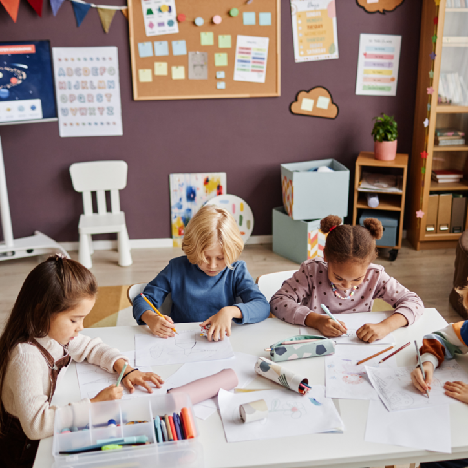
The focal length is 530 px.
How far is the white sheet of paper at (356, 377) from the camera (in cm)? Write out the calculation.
Edges: (324, 364), (397, 364)
Real size: about 18.7 cm
Size in pixels = 397 - 324 = 73 px
Depth = focal length * real size / size in pixels = 530 * 18.7 / 73 = 135.8 cm
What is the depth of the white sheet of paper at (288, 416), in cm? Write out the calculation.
Edges: (220, 417), (336, 407)
Real size: about 26.4 cm
Size in pixels = sqrt((336 - 220)^2 + (417 - 407)^2) = 116 px
Depth = focal length * real size / size in pixels = 530 * 26.4 / 116 = 120.6 cm
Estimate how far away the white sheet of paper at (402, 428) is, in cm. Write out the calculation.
Edges: (366, 422), (450, 429)
Real size: about 18.6 cm
Size in pixels = sqrt((450 - 366)^2 + (429 - 422)^2) = 84 px
Depth = focal length * real size / size in pixels = 530 * 18.6 / 84 = 117.4 cm
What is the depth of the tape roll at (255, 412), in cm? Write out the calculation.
Edges: (240, 414), (267, 407)
Real size: about 6.3 cm
Size in pixels = sqrt((267 - 240)^2 + (414 - 407)^2) = 28 px
Depth = focal length * real size / size in pixels = 530 * 6.3 / 28 = 119.2 cm
